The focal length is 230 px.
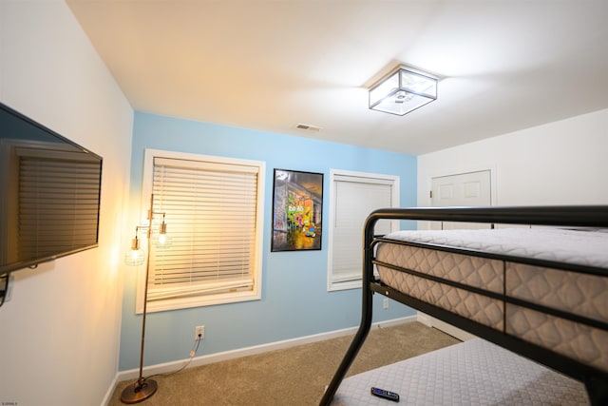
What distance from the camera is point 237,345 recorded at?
229 centimetres

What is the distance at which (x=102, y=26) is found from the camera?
112 centimetres

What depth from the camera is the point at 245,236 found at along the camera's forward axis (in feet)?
7.98

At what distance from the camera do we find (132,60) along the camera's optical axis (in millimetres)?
1372

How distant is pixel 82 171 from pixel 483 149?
11.4 feet

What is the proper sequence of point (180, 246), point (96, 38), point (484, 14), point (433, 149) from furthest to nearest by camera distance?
point (433, 149)
point (180, 246)
point (96, 38)
point (484, 14)

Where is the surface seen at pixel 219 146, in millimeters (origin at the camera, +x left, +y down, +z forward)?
(850, -567, 2318)

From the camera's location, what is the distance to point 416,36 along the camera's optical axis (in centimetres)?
112

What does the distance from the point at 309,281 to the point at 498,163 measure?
245 cm

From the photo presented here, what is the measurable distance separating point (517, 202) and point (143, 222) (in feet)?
11.7

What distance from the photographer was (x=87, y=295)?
133 centimetres

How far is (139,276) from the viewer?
1997 millimetres

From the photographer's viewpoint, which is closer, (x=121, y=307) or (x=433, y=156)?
(x=121, y=307)

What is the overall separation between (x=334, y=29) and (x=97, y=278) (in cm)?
199

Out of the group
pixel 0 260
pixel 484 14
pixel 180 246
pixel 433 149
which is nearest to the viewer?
pixel 0 260

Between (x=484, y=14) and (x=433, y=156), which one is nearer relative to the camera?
(x=484, y=14)

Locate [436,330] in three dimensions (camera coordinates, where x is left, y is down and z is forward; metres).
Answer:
(-1.71, 1.65, 2.96)

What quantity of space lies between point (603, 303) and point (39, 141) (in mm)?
1542

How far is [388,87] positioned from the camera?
4.94ft

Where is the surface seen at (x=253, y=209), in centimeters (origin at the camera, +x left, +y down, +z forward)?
(55, 7, 247)

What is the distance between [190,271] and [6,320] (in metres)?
1.48

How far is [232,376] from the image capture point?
2.03 meters

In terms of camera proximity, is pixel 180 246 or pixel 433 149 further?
pixel 433 149
